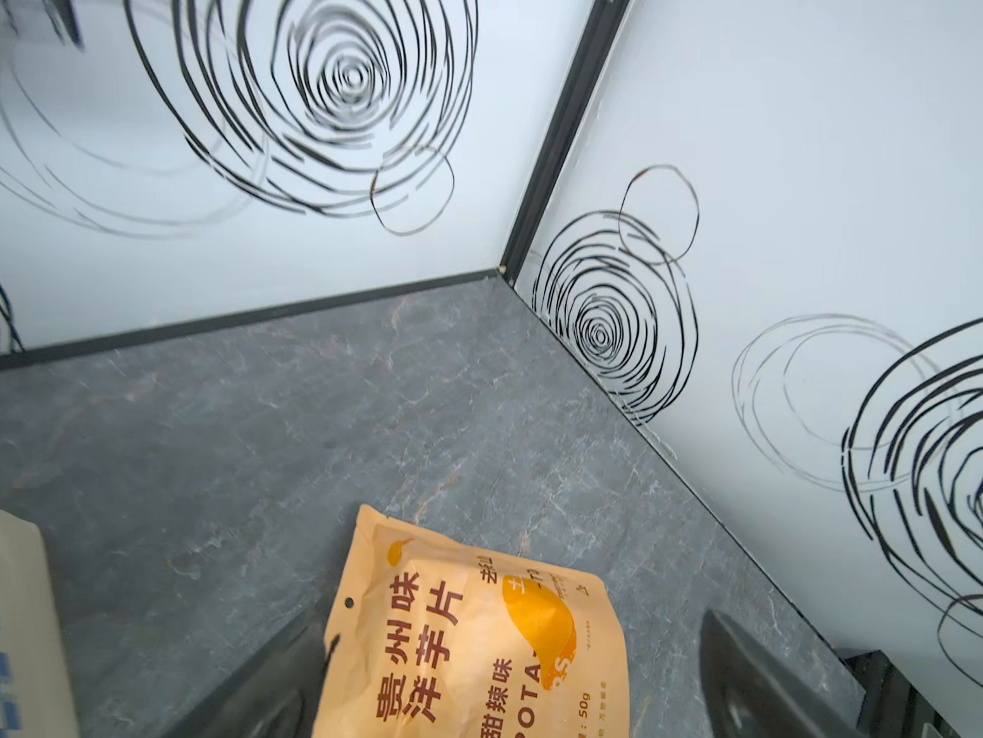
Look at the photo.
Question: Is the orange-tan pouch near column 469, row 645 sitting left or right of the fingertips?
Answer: left

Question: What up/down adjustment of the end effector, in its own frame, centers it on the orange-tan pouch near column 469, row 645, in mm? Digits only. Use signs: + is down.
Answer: 234

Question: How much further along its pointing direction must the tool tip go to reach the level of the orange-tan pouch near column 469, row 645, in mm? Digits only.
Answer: 154

